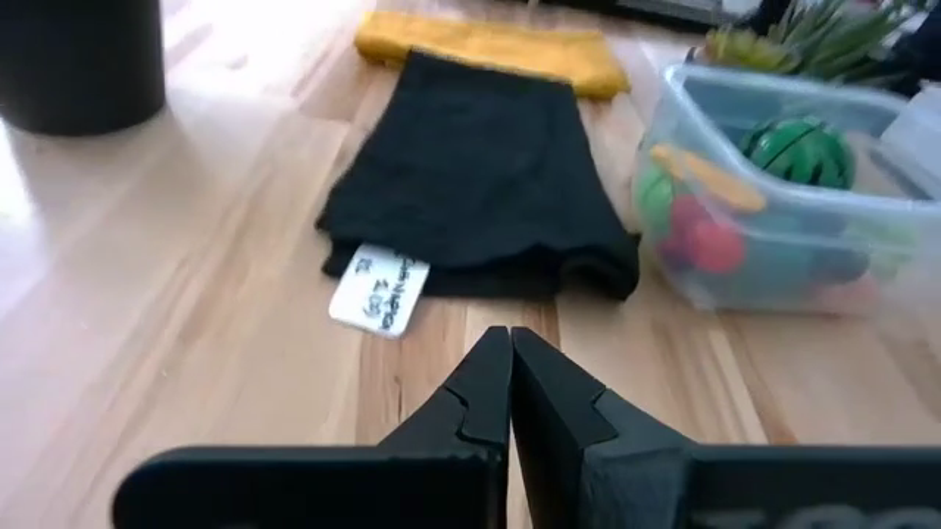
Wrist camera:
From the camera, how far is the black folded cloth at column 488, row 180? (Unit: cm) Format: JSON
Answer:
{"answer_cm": 28.5}
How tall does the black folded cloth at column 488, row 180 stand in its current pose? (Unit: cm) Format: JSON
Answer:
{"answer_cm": 3.1}
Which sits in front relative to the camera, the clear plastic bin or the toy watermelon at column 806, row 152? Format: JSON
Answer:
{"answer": "clear plastic bin"}
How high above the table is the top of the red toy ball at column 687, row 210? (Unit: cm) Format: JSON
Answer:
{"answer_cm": 5.5}
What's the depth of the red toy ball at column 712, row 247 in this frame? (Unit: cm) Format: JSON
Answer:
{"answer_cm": 21.9}
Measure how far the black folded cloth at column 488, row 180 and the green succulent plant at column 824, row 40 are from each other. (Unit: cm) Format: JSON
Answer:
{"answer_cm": 26.1}
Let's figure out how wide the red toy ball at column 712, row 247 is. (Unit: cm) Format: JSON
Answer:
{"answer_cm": 2.5}
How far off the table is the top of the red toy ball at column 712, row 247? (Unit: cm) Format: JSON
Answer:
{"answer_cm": 5.4}
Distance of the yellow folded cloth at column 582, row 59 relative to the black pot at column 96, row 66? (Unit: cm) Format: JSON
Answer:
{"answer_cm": 37.0}
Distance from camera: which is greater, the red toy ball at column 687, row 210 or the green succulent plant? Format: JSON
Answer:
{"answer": "green succulent plant"}
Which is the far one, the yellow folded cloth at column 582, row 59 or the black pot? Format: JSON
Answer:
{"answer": "yellow folded cloth"}
